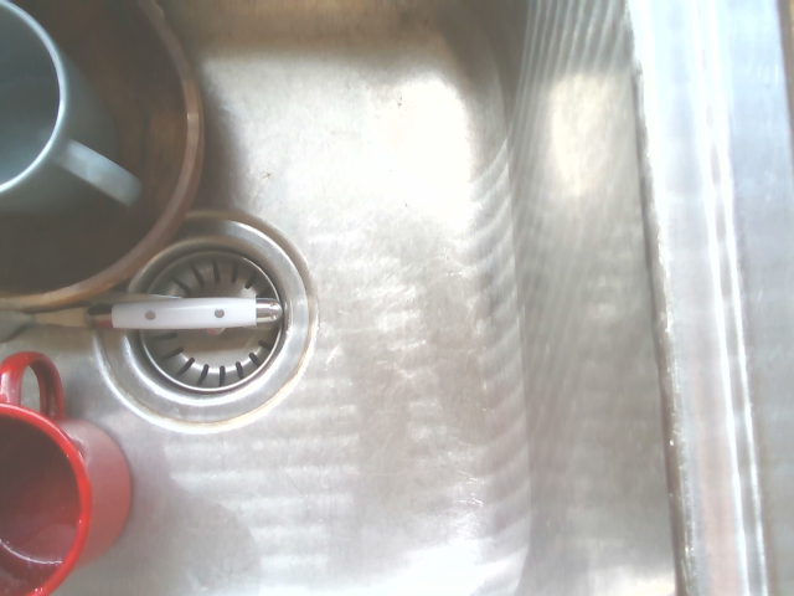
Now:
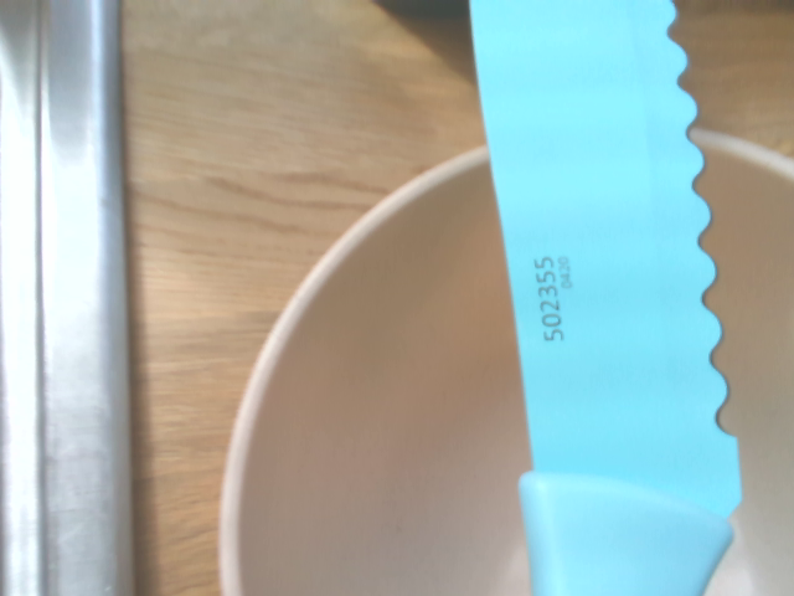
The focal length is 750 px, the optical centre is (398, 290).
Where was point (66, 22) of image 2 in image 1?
out of view
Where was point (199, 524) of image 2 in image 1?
out of view
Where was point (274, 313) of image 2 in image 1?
out of view
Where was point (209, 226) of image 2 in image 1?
out of view
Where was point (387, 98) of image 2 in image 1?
out of view
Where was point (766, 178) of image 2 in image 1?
out of view
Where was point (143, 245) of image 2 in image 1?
out of view
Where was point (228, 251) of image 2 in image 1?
out of view
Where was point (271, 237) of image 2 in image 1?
out of view
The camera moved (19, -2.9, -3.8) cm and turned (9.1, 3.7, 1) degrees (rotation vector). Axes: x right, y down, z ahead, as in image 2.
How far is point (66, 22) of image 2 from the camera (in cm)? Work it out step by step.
Same point in image 1: out of view, so can't triangulate
Depth by eye: about 27.5 cm
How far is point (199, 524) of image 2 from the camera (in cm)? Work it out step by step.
Same point in image 1: out of view, so can't triangulate
Depth by eye: about 25.2 cm
